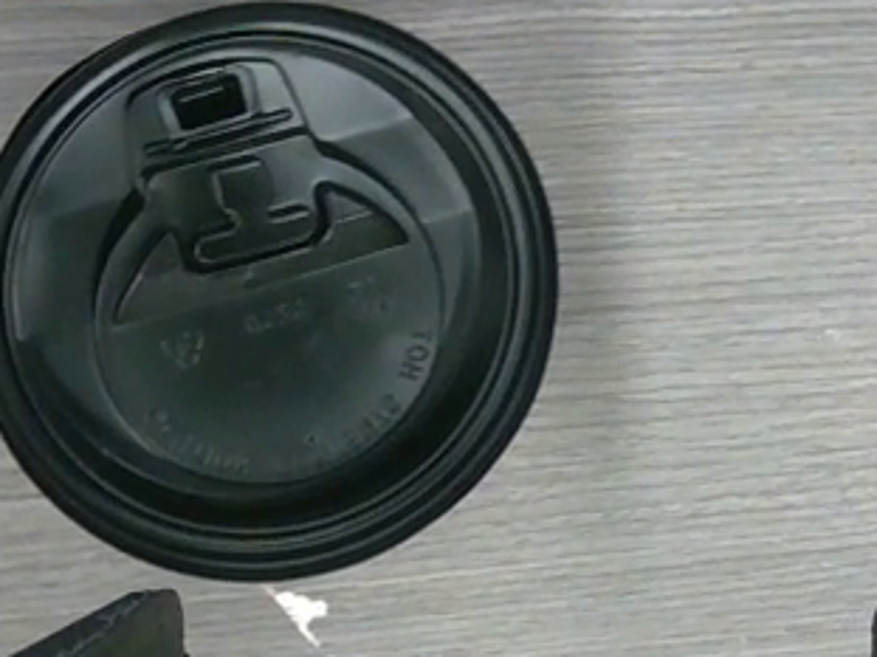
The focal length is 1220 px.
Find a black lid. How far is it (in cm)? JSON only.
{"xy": [258, 291], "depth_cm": 19.7}
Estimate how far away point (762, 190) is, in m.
0.264
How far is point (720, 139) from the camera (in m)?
0.260
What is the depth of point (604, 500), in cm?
27.8
